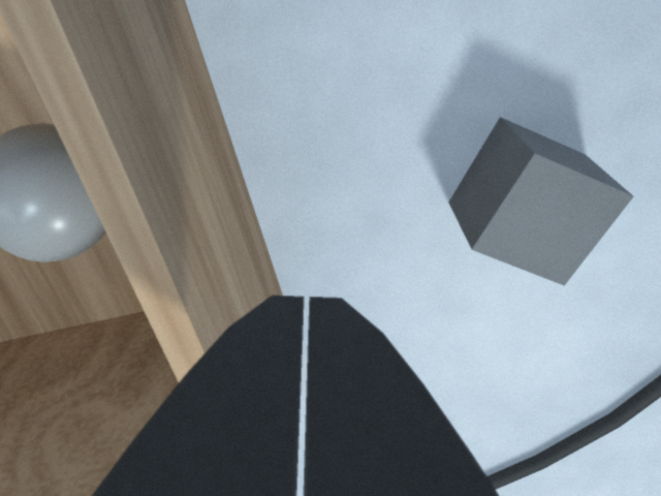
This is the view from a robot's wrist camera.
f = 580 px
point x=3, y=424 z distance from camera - 17.3 centimeters
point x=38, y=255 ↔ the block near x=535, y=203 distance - 13.7 centimeters
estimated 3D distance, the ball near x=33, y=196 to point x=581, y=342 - 19.8 centimeters
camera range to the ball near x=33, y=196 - 14.6 centimeters
